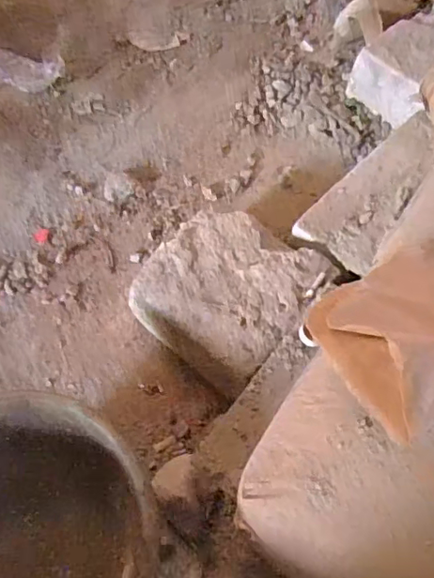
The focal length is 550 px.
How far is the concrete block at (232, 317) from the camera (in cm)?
70.8
